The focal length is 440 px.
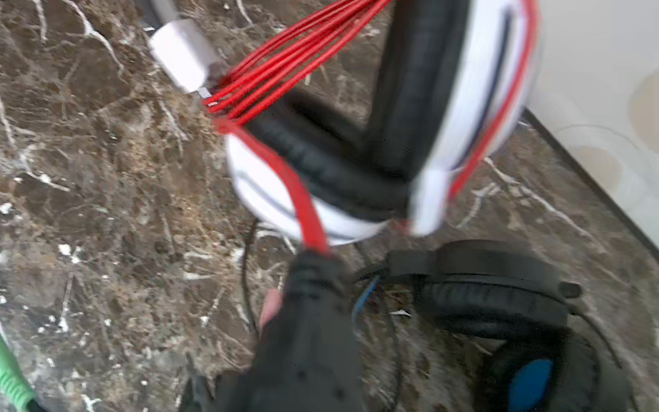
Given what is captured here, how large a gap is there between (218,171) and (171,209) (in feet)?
0.186

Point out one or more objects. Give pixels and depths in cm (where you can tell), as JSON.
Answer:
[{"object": "green plug", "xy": [2, 369]}, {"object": "white headphones", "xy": [463, 85], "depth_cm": 18.2}, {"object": "black headphones", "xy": [532, 369], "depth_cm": 40.5}]

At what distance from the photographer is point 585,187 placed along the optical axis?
55.1cm

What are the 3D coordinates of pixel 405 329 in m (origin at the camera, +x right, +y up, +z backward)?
(0.059, -0.097, -0.427)

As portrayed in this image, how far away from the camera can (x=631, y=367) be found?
0.498 metres

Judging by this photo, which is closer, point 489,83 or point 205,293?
point 489,83

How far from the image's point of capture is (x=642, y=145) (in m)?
0.542

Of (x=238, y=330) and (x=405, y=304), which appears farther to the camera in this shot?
(x=405, y=304)

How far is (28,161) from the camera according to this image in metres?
0.338

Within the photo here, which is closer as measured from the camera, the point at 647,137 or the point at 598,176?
the point at 647,137

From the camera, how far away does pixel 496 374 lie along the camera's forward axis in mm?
420

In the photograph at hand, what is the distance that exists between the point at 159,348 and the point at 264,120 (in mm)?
229

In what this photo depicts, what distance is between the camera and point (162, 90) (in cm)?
40.6

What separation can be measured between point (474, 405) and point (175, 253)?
0.888 ft

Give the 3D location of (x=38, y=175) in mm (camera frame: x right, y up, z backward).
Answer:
(-255, 22, -338)

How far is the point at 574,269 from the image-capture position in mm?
511

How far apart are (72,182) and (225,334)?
7.13 inches

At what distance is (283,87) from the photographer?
0.662ft
